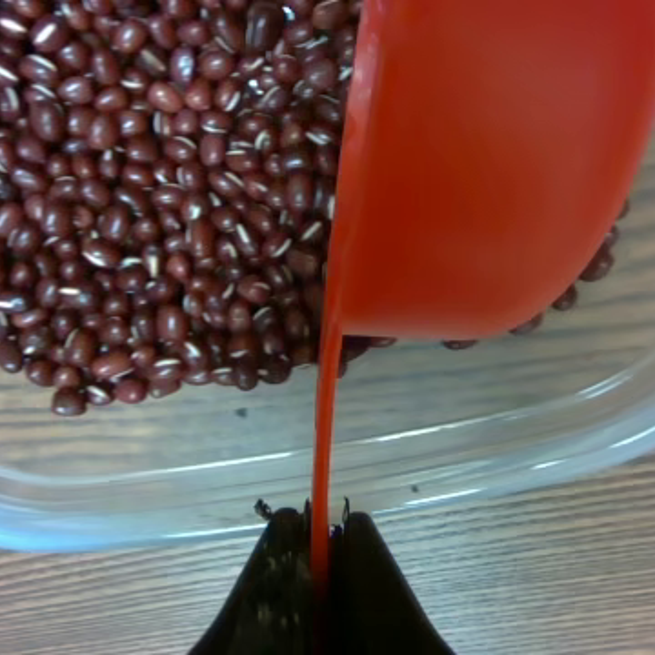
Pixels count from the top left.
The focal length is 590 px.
Depth-wise, along the approach, the bowl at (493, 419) lies in front of the fingers by 77 mm.
To bring the tool in line with the bowl, nudge it right.
